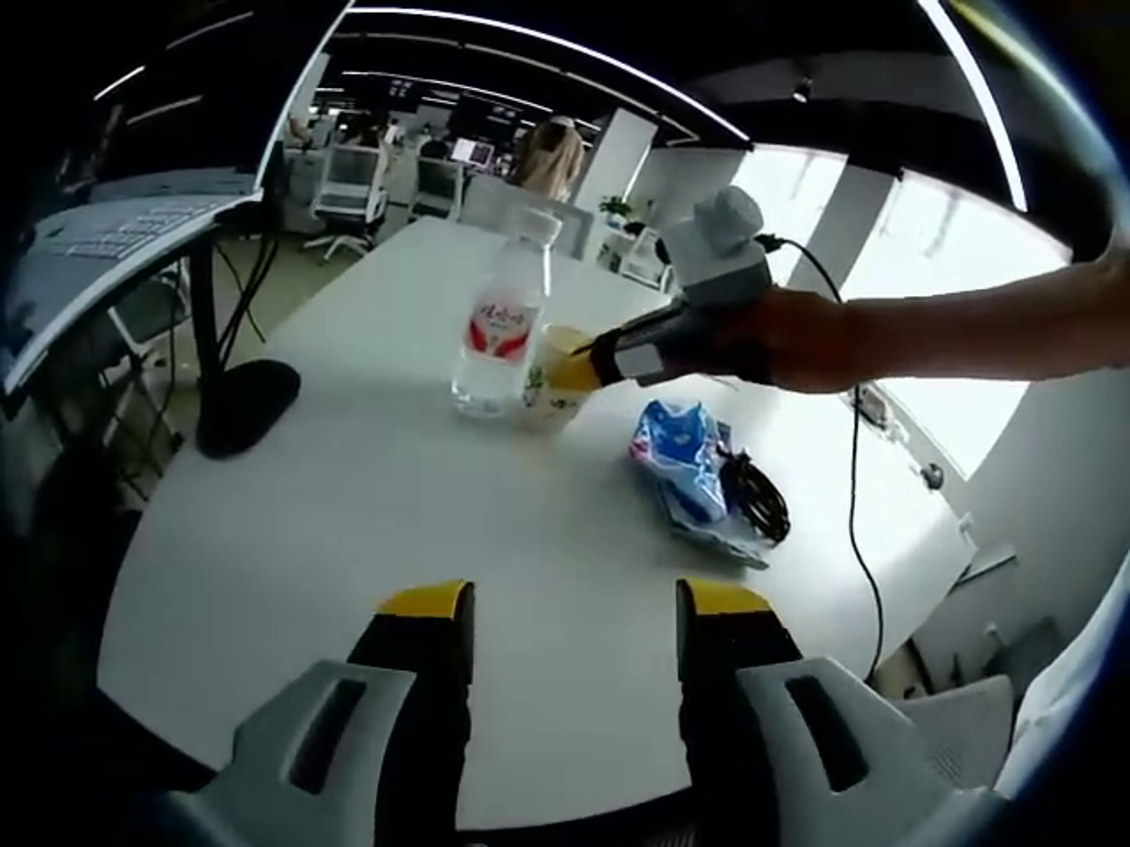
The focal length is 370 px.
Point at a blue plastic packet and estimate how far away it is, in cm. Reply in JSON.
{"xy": [677, 440], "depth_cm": 36.9}
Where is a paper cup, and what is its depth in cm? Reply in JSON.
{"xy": [551, 406], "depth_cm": 31.2}
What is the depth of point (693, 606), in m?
0.084
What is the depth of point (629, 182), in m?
4.935
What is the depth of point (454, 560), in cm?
20.2
